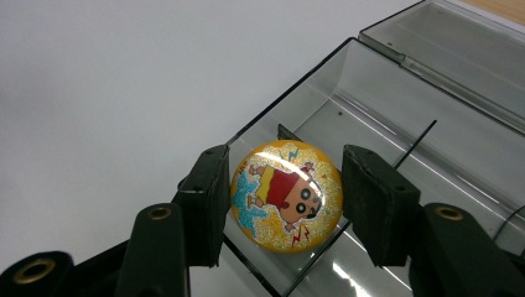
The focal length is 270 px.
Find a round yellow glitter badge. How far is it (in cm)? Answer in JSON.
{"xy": [286, 188], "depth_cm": 9.1}
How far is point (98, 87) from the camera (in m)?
0.204
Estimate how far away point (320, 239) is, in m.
0.089
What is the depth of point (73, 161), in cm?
17.4
